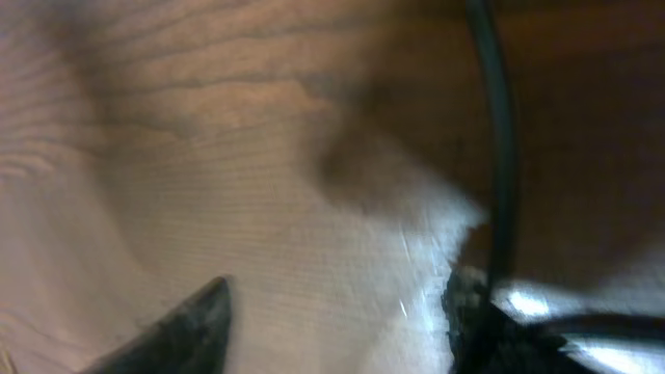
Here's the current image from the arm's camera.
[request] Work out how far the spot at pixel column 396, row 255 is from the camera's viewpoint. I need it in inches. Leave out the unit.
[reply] 4.5
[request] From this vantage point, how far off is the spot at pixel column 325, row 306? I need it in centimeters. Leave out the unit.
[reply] 13.8
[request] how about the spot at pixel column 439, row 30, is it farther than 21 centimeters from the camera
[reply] No.
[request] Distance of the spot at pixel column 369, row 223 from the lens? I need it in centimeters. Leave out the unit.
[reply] 11.6
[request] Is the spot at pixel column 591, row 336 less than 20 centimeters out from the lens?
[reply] Yes.
